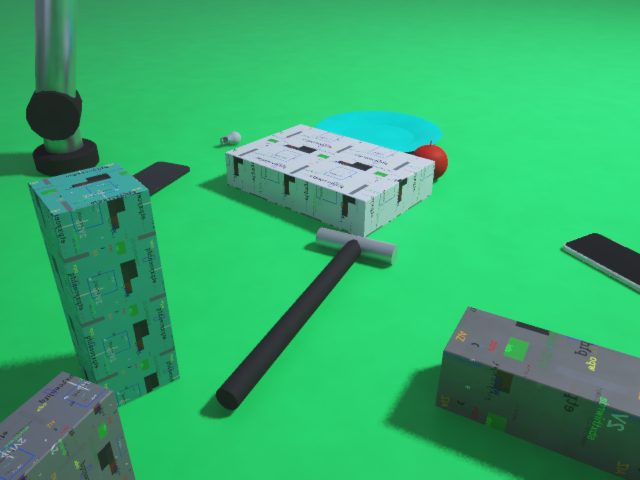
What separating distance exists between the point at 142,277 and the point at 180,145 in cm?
68.7

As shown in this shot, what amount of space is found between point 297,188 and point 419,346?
1.126 ft

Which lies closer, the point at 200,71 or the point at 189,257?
the point at 189,257

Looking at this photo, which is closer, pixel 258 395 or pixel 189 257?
pixel 258 395

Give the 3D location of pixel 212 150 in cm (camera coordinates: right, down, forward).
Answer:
(-21.0, -17.5, 110.2)

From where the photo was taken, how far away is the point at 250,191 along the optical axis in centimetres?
92.7

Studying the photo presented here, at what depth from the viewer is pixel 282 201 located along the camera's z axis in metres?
0.89

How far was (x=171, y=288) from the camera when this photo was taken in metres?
0.70

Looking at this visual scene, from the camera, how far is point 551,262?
749 mm

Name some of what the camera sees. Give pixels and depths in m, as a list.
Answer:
- plate (383, 129): 1.198 m

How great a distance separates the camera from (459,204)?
2.948 ft

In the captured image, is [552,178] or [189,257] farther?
[552,178]

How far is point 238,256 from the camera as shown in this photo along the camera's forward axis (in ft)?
2.50

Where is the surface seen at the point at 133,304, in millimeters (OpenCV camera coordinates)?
(-163, 56, 493)

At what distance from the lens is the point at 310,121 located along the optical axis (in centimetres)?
125.6

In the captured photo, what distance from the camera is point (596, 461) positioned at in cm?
46.8

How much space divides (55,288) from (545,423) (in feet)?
1.87

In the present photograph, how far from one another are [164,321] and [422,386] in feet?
0.84
